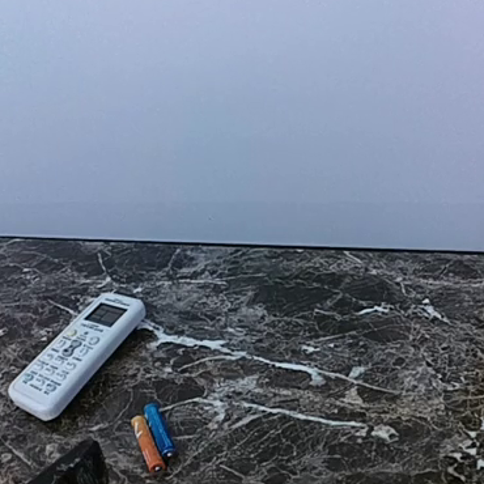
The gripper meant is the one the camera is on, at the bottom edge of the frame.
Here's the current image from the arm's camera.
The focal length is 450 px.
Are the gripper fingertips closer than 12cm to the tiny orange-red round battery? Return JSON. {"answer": false}
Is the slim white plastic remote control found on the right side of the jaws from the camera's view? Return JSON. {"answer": false}
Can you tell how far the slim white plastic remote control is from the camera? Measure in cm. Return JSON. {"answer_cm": 28}
